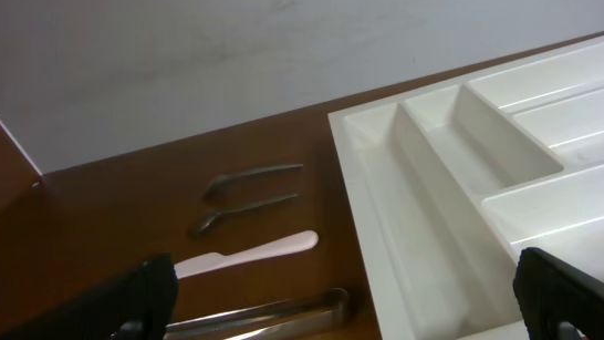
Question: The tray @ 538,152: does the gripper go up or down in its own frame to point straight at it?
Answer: Down.

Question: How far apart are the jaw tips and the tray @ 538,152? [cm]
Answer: Approx. 26.9 cm.

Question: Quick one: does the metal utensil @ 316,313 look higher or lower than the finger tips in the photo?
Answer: Lower.

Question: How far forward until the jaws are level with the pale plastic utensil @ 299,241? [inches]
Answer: Approx. 7.7 in.

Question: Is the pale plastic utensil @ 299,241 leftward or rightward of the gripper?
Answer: Left.

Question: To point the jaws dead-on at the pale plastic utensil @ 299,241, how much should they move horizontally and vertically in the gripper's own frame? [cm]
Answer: 4.7 cm left, 16.5 cm down.

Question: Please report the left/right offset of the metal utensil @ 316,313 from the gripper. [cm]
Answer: 2.4 cm left.

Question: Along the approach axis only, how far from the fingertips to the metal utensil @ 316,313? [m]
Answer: Approx. 0.114 m.

